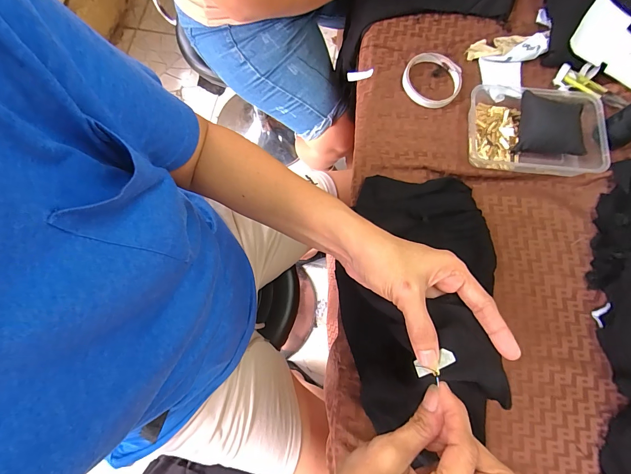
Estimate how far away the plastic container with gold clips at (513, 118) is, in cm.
43.1
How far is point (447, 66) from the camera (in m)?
0.456
